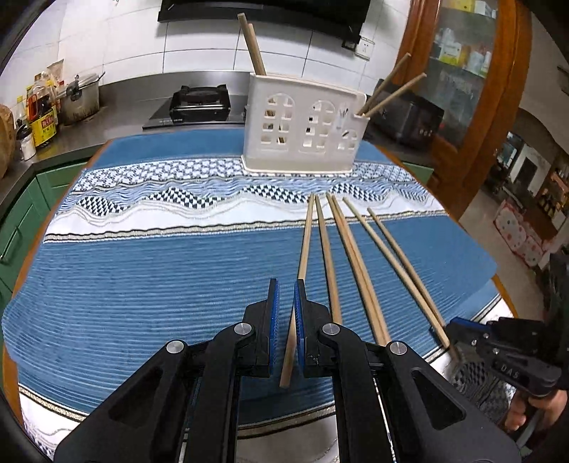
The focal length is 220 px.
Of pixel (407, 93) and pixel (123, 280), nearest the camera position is pixel (123, 280).
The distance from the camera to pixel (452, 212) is 85.9 cm.
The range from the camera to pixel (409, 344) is 16.3 cm.
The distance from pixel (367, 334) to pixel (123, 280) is 22.4 cm.
